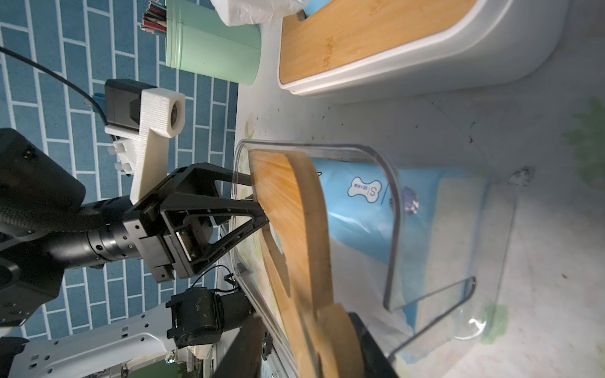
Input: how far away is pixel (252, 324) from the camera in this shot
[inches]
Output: It's 3.4 in away.
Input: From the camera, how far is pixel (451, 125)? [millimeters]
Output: Roughly 163 mm from the viewpoint.
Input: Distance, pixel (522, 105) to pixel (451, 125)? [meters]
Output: Around 0.036 m, point to point.
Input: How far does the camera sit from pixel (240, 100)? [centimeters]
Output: Somewhere near 55.9 cm.
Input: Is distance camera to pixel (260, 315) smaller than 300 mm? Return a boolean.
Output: false
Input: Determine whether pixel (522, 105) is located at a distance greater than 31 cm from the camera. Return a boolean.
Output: false
